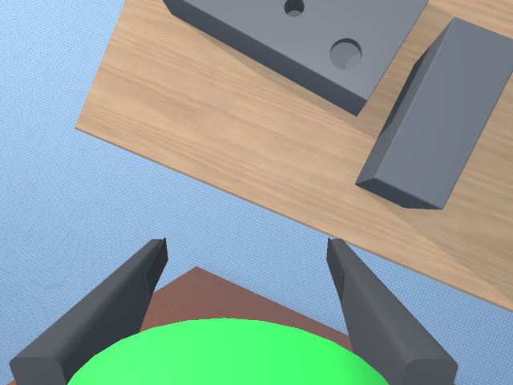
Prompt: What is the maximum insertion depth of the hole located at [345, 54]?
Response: roughly 7 mm

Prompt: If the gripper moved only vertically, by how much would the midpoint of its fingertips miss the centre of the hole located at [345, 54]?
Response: roughly 147 mm

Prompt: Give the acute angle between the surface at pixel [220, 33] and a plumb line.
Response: roughly 0°

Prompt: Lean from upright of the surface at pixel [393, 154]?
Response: roughly 89°

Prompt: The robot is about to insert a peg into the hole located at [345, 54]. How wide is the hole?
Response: roughly 25 mm

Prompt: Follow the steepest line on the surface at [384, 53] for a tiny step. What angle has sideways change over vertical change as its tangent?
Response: roughly 90°

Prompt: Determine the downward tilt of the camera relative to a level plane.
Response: roughly 83°

